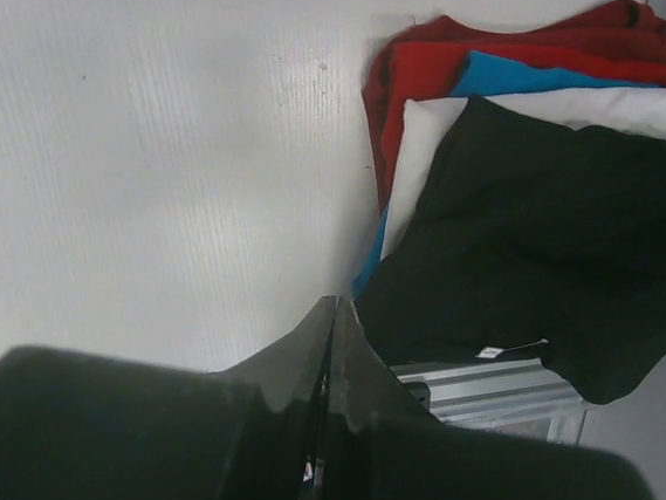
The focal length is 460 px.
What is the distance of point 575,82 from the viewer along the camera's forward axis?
0.994 ft

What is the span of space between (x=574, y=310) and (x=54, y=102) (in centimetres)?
41.7

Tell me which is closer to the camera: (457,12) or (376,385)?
(376,385)

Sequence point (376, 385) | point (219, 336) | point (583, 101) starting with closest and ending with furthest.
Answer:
point (376, 385)
point (583, 101)
point (219, 336)

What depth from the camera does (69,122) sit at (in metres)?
0.310

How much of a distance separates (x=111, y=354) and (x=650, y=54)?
1.600ft

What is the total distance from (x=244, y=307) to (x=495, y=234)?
21.5 cm

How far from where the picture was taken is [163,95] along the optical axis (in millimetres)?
319

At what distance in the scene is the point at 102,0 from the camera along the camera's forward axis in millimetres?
290

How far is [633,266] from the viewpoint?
359mm

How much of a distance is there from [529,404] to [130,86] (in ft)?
1.716

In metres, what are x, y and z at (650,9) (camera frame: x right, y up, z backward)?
(0.246, 0.186, -0.351)

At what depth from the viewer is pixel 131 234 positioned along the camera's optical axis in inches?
13.72

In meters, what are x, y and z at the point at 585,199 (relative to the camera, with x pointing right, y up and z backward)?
(0.178, 0.035, -0.319)

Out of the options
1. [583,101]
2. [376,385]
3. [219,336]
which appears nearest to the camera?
[376,385]

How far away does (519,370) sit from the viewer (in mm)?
503

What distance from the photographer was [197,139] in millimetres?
336

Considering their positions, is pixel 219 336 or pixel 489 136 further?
pixel 219 336

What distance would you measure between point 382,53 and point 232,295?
0.227 meters

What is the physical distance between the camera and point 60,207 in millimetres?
328

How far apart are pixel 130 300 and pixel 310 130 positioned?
19.9 centimetres

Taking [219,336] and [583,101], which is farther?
[219,336]

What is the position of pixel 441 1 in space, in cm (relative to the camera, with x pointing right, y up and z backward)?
(8.3, 18.9, -34.5)
